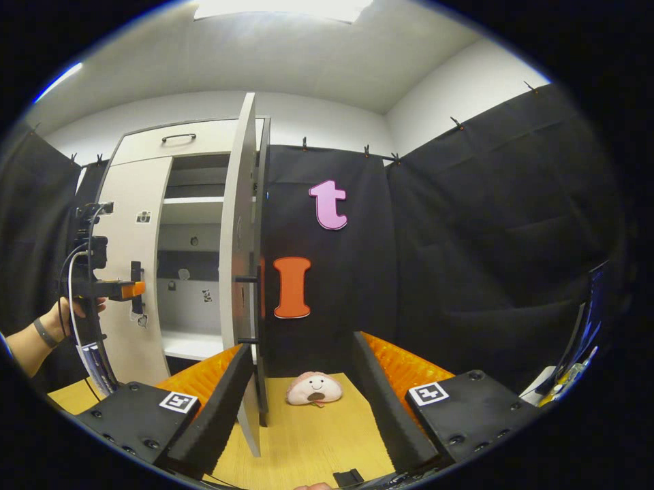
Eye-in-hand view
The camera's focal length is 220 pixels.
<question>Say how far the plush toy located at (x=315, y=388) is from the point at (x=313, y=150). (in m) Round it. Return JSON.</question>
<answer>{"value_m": 1.25}</answer>
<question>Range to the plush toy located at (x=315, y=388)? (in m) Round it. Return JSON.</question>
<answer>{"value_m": 0.61}</answer>
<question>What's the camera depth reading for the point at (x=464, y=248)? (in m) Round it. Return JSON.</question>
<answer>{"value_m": 0.74}</answer>
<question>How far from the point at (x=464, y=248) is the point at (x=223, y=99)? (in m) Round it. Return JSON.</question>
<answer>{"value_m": 2.45}</answer>
